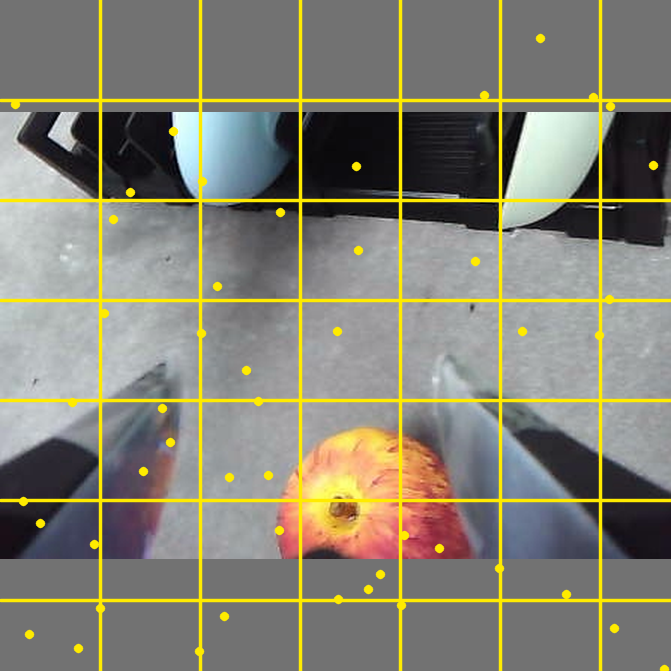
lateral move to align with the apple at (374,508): 2 centimeters to the right
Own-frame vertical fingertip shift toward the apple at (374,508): Down
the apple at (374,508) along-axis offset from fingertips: 8 centimeters
